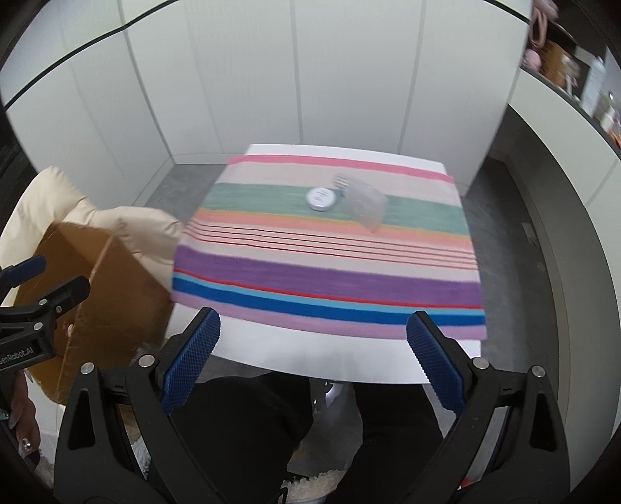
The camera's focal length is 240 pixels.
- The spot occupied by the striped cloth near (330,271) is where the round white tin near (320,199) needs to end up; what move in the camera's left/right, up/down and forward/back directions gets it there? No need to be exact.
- 14 mm to the right / 139 mm down / 73 mm back
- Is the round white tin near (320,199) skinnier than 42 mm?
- No
